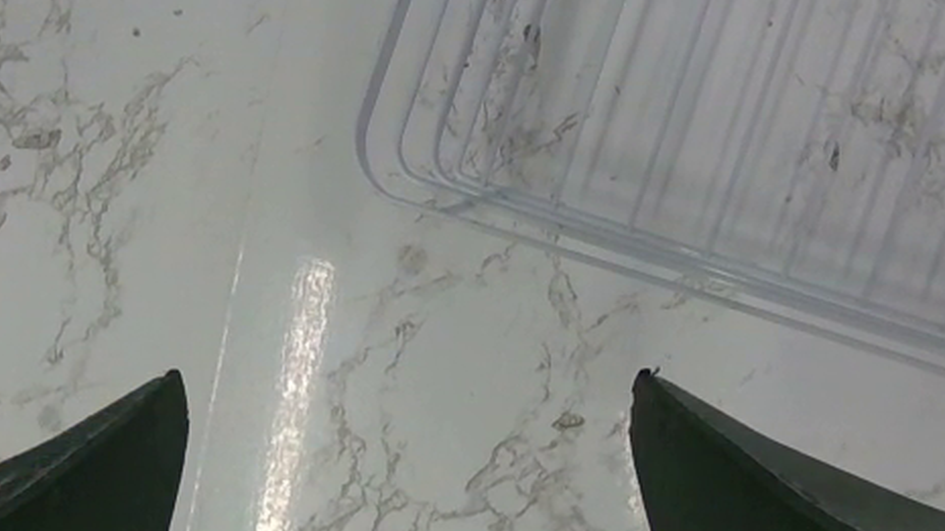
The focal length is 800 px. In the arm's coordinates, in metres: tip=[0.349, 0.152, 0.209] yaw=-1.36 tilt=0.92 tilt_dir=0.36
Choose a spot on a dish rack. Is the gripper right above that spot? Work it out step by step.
Dish rack: at (746, 41)
Where the gripper would land: (503, 353)
Offset right in the picture ~ 0.101 m
Offset up in the picture ~ 0.126 m
Picture right, in the arm's axes = (cos(yaw), sin(yaw)) = (cos(-1.36), sin(-1.36)) = (0.209, -0.978)
Picture up, in the arm's axes = (-sin(yaw), cos(yaw)) = (0.978, 0.209)
Move = offset right * picture right + offset up * picture up = 0.101 * (0.209, -0.978) + 0.126 * (0.978, 0.209) = (0.144, -0.072) m
Target = tip + move = (0.349, 0.152) + (0.144, -0.072) = (0.493, 0.080) m
Distance to move = sqrt(0.144**2 + (-0.072)**2) = 0.161 m
Lined up (within 0.02 m)? 0.161 >= 0.02, so no
